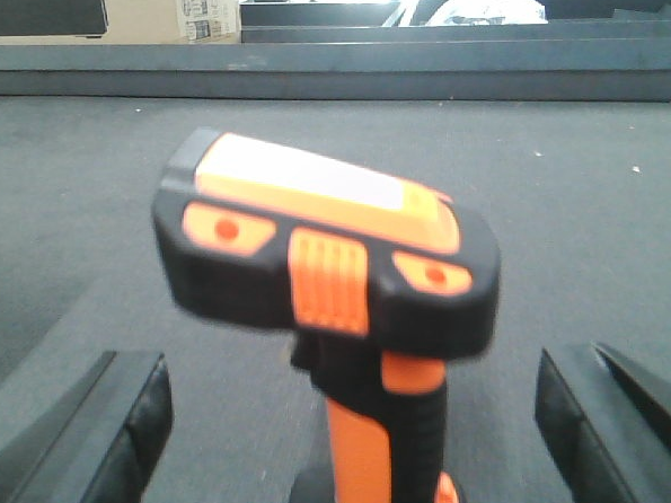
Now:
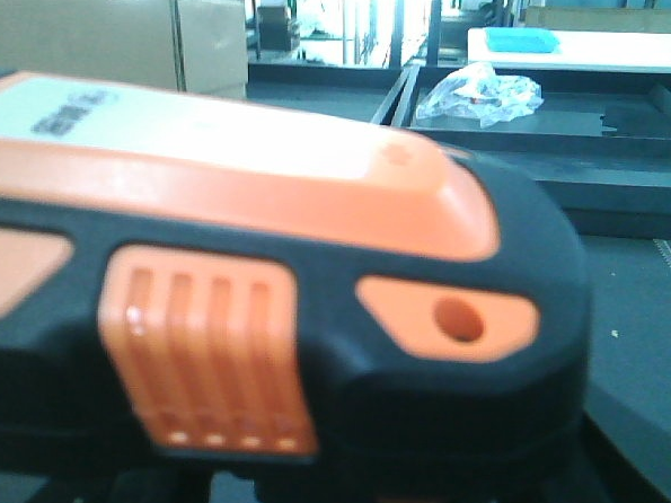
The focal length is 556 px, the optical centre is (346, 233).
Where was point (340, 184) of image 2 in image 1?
moved
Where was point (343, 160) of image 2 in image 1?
moved
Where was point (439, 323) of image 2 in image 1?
moved
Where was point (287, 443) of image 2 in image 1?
moved
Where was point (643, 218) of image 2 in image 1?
[660, 78]
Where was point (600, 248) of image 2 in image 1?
[616, 110]
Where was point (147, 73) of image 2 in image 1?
out of view
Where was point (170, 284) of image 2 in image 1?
moved
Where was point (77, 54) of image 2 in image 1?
out of view
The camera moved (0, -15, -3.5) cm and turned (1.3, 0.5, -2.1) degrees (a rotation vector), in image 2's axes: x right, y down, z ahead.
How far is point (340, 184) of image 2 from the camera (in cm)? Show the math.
In image 1: it moved, so can't triangulate
Depth ≈ 7.0 cm
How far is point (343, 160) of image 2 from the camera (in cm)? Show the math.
In image 1: it moved, so can't triangulate
Depth ≈ 7.5 cm
